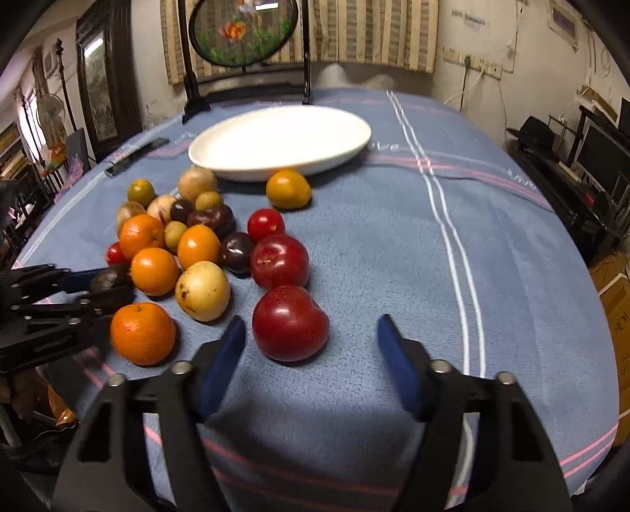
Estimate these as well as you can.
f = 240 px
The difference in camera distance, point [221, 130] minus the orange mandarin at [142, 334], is 24.0 cm.
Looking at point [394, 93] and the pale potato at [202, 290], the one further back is point [394, 93].
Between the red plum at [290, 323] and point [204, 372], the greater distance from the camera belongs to the red plum at [290, 323].
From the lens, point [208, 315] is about 13.7 cm away.
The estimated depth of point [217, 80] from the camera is 50.3 cm.
